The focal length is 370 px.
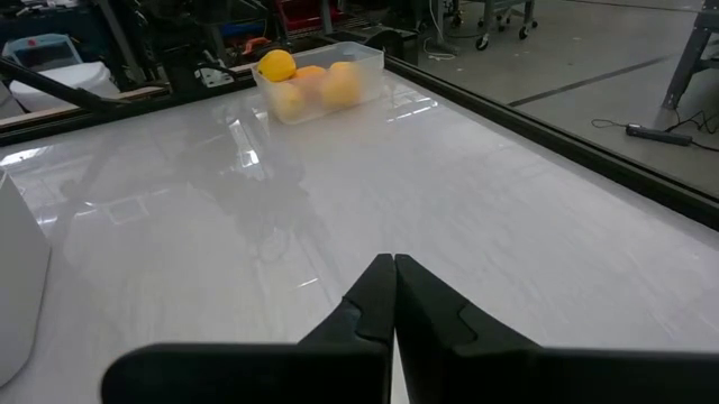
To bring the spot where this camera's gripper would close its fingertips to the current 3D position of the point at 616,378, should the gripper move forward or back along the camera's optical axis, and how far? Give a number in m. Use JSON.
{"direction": "back", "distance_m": 0.074}

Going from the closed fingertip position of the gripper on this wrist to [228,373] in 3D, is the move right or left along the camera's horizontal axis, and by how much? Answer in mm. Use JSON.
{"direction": "left", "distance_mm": 24}

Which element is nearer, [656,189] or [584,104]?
[656,189]

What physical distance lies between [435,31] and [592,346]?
3.873 metres

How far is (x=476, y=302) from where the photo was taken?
0.261m

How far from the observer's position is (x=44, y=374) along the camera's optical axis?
0.813 feet

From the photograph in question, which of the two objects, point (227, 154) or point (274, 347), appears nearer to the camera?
point (274, 347)

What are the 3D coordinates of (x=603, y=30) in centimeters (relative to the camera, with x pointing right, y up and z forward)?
(234.8, 168.6, 348.1)

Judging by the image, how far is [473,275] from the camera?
11.06 inches

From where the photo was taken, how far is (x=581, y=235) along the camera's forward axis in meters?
0.303

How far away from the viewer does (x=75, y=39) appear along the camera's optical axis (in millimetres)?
2234

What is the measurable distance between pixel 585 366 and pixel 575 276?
0.902 ft

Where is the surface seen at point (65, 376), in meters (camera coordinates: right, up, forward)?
(-0.201, -0.117, 0.245)

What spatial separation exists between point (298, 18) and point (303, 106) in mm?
3393

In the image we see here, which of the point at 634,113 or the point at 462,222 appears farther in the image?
the point at 634,113

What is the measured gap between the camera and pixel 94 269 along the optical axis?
32.8cm

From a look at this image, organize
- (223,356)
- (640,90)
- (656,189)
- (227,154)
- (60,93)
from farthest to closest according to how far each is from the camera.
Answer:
(640,90)
(60,93)
(227,154)
(656,189)
(223,356)

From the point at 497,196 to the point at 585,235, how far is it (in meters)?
0.084

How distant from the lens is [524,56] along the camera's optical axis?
310.7cm

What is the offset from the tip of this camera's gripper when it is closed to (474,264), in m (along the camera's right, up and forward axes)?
(0.080, -0.029, 0.181)

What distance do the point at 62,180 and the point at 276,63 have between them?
0.333 m

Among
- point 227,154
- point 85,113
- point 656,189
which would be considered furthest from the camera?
point 85,113

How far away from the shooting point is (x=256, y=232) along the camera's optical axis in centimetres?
34.9

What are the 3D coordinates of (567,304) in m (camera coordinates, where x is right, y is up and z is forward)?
(0.144, -0.069, 0.251)

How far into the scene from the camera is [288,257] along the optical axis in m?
0.317

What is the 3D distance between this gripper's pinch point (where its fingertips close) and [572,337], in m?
0.187

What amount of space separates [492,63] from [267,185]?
3.143 metres
